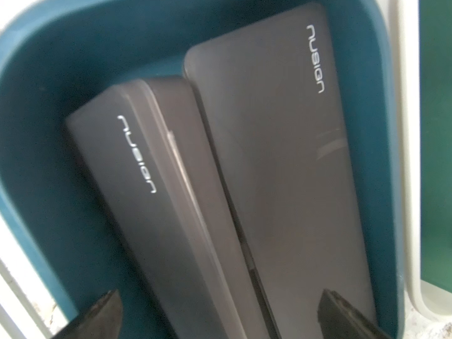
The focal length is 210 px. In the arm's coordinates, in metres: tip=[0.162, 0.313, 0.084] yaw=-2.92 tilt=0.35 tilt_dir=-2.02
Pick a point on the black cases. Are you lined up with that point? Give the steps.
Black cases: at (266, 175)
Where the gripper would land: (220, 298)
Error right in the picture: about 0.026 m
Error up in the picture: about 0.051 m
Picture right, in the arm's axes = (cos(yaw), sin(yaw)) = (cos(-2.92), sin(-2.92)) = (-0.976, -0.220)
Picture up, in the arm's axes = (-sin(yaw), cos(yaw)) = (0.220, -0.976)
Move = error right * picture right + error up * picture up = 0.026 * (-0.976, -0.220) + 0.051 * (0.220, -0.976) = (-0.014, -0.055) m
Goal = tip + move = (0.162, 0.313) + (-0.014, -0.055) = (0.148, 0.258) m
Distance to move = sqrt((-0.014)^2 + (-0.055)^2) = 0.057 m
Lined up (within 0.02 m)? 0.057 >= 0.02, so no
